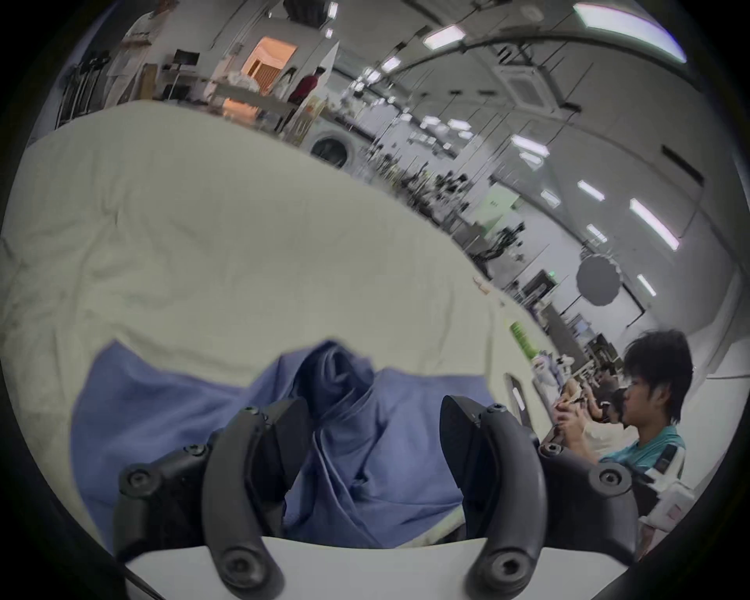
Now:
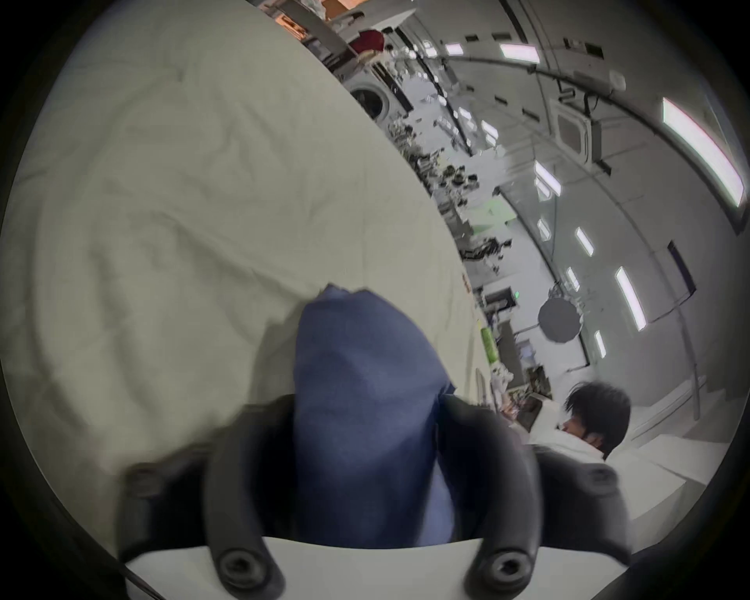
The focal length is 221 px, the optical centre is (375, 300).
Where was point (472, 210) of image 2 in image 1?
[476, 209]
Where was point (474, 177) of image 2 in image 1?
[463, 177]
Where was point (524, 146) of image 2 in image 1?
[496, 125]
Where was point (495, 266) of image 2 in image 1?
[519, 255]
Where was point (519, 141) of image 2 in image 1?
[489, 123]
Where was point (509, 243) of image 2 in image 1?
[522, 226]
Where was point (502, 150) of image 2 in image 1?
[479, 139]
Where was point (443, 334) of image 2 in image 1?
[431, 352]
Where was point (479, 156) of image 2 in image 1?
[462, 155]
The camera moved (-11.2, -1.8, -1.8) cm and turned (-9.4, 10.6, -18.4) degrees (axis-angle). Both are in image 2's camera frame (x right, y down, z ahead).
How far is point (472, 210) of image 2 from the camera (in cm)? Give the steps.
In image 1: (476, 209)
Lens distortion: too large to triangulate
Depth ≈ 545.4 cm
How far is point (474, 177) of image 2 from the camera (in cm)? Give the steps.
In image 1: (463, 177)
Lens distortion: too large to triangulate
Depth ≈ 439.4 cm
